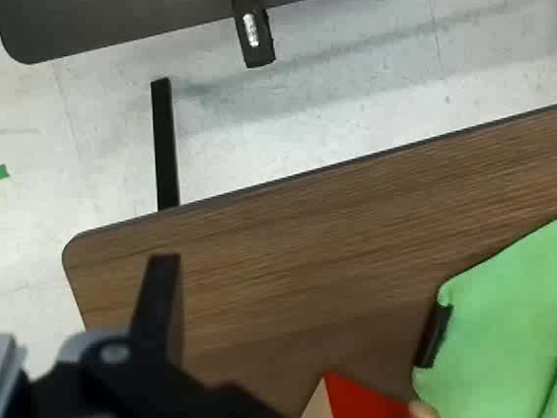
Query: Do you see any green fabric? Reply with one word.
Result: Yes
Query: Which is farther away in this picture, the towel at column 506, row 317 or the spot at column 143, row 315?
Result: The towel at column 506, row 317.
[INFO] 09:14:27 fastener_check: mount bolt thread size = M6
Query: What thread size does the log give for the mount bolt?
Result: M6
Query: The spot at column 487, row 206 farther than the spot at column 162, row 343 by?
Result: 15.2 inches.
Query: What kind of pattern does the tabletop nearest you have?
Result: Brown wood grain
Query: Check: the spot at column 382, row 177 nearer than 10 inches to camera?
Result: No.
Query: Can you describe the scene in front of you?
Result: I'm looking down at a brown wooden-looking tabletop with a rounded corner, standing over a pale floor. A bright green cloth lies on the right, and a red and tan object sits at the bottom edge near what looks like a fingertip. Dark gripper parts show at the lower left, and part of another dark surface is visible at the top.
